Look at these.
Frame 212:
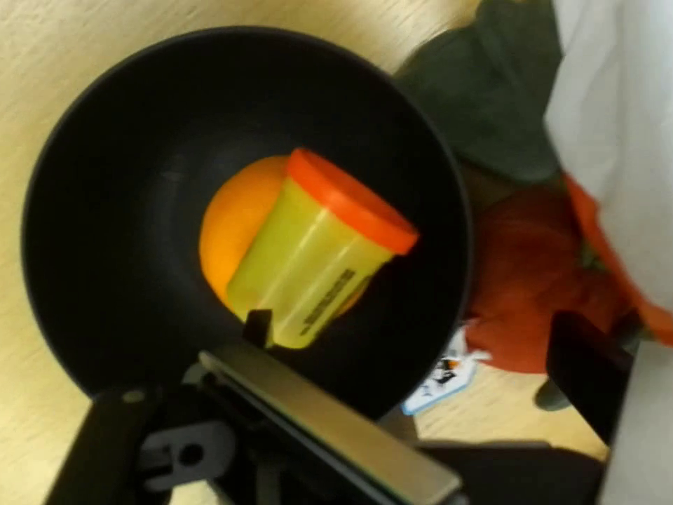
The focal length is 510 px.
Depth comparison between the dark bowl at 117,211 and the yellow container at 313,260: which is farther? the dark bowl
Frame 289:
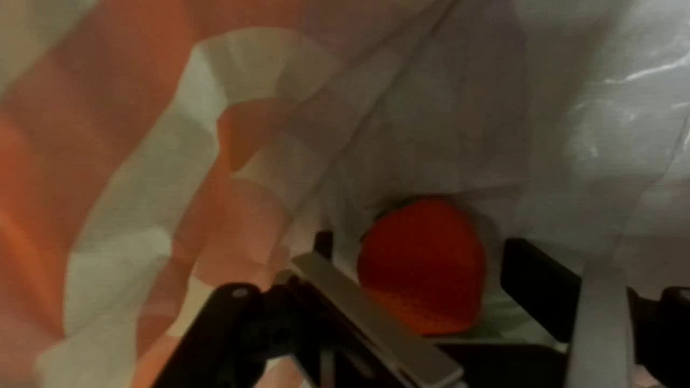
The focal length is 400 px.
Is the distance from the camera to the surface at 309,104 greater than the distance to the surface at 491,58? yes
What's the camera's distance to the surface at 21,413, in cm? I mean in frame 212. about 29.1 centimetres
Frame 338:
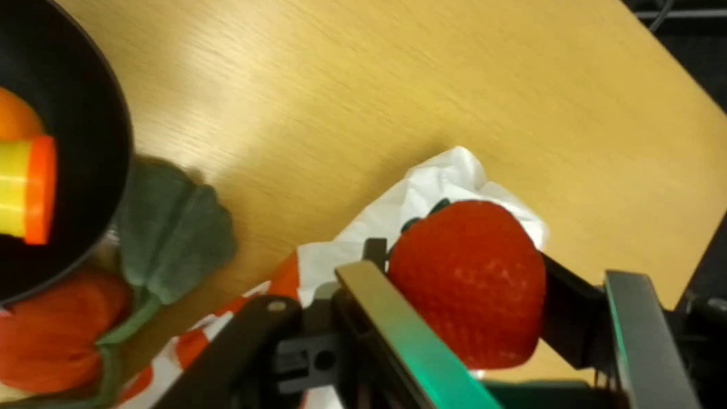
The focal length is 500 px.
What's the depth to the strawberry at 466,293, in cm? about 12.7 centimetres
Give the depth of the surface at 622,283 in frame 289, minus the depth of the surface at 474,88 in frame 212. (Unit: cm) -10.5 centimetres
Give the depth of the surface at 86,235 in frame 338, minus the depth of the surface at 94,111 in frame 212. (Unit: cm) 9.4 centimetres
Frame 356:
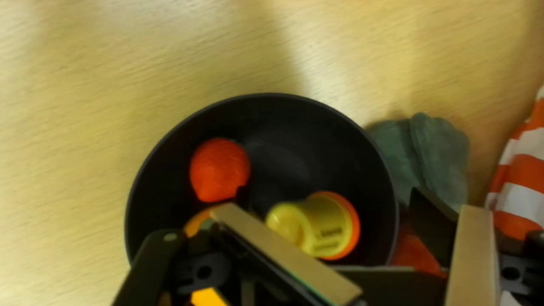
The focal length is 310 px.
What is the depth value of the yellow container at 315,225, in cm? about 18.0 centimetres
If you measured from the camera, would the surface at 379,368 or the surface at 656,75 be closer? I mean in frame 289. the surface at 379,368
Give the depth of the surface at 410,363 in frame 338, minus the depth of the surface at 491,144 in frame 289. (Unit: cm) -4.8 centimetres
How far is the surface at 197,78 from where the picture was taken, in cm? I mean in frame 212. about 19.5 centimetres
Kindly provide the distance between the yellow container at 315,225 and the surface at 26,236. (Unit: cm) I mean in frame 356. about 23.8 centimetres
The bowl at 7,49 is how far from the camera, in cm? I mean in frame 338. about 27.1 centimetres
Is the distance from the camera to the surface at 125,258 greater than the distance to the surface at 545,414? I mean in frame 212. no
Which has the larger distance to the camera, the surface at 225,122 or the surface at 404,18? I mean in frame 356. the surface at 404,18
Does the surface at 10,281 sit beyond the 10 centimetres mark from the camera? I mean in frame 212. yes
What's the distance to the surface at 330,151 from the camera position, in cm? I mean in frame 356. about 23.3 centimetres
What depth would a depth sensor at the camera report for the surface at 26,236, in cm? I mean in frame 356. about 25.4 centimetres
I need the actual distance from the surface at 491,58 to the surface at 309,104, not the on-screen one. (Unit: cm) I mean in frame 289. about 6.3 centimetres
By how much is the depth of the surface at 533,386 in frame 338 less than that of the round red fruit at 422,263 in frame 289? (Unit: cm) 4.0 centimetres
